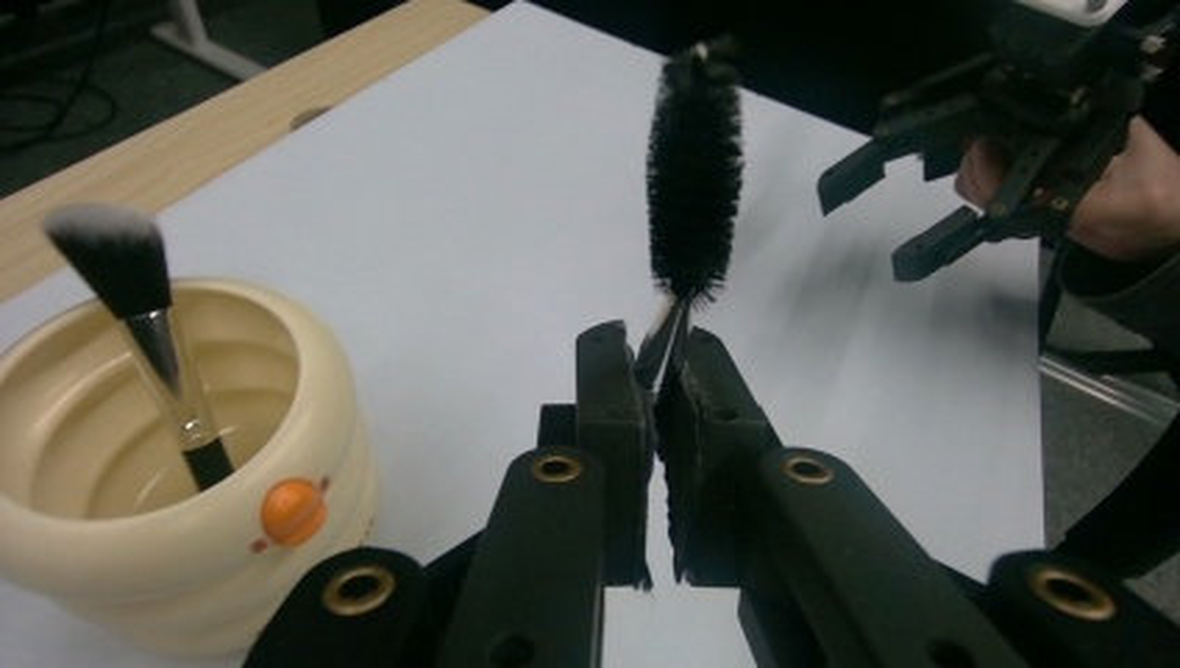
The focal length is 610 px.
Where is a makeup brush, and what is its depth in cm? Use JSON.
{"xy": [104, 235], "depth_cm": 17.1}
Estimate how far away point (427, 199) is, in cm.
38.8
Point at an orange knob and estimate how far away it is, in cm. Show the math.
Pixel: (293, 507)
Edge pixels: (262, 512), (324, 512)
Apparent size = 324 - 262 = 62 px
Actual size ≈ 1.7 cm
Distance = focal length * actual size / apparent size = 610 * 1.7 / 62 = 16.7 cm
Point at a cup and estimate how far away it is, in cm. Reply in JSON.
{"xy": [171, 560], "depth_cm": 15.2}
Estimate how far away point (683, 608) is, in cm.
25.5
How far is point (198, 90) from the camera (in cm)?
151.5
